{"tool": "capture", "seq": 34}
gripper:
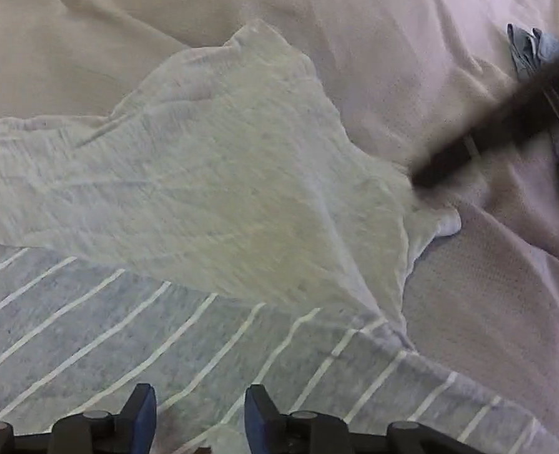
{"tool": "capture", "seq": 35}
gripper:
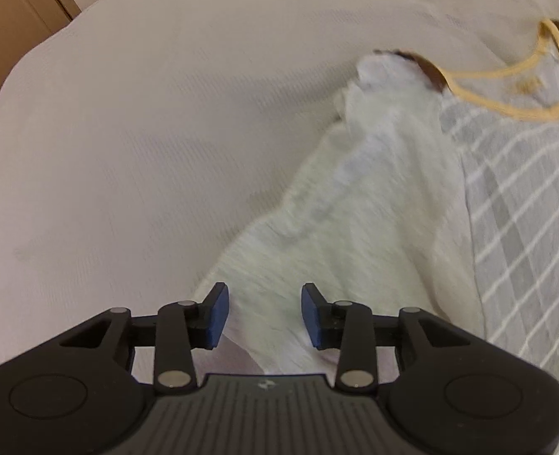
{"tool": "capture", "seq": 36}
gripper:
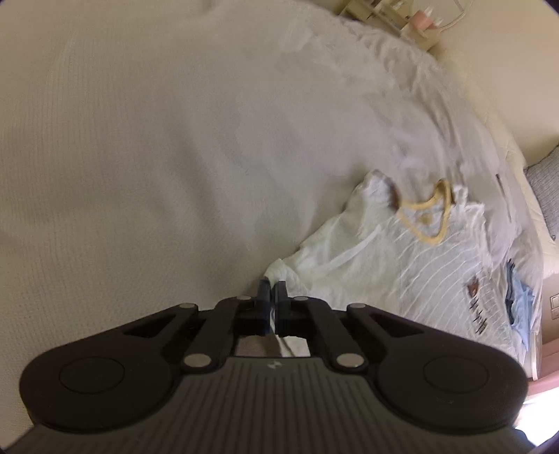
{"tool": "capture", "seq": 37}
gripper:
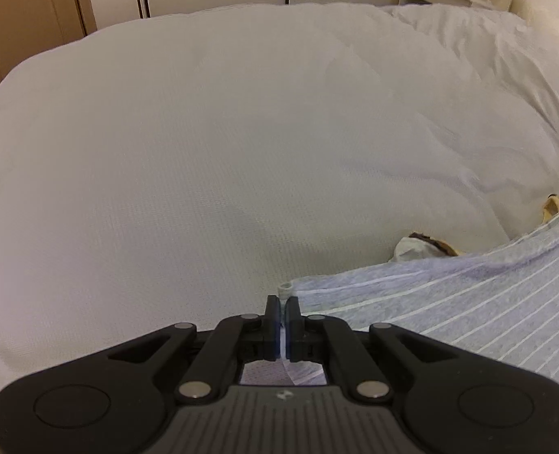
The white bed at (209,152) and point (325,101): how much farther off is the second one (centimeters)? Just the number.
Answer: 6.7
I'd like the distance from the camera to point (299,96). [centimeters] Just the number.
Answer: 37.1
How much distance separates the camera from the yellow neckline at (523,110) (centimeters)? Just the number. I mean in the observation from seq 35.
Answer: 17.2
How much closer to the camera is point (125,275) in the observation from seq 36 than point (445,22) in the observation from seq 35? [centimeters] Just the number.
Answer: 9.4
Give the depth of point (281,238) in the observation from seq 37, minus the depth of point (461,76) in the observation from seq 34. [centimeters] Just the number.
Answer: -4.5
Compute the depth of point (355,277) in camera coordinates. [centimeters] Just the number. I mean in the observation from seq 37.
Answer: 19.2
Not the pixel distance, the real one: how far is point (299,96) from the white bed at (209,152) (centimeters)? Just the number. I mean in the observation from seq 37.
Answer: 15.3
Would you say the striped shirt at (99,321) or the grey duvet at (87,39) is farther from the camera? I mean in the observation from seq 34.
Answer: grey duvet
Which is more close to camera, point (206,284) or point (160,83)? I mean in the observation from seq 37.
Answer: point (206,284)
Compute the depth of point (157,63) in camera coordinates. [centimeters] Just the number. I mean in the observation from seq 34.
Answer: 26.2
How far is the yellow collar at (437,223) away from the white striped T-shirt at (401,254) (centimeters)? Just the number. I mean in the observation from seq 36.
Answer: 16.2
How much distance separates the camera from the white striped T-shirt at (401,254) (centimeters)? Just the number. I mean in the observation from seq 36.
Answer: 29.6
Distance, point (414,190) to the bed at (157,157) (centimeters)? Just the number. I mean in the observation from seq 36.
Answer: 38.7
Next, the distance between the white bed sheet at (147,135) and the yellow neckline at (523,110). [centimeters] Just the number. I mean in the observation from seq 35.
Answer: 30.2
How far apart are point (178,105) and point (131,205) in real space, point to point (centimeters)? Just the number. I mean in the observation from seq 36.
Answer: 11.4
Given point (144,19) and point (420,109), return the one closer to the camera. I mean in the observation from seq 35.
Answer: point (420,109)
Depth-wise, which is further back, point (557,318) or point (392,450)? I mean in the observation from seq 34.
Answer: point (557,318)
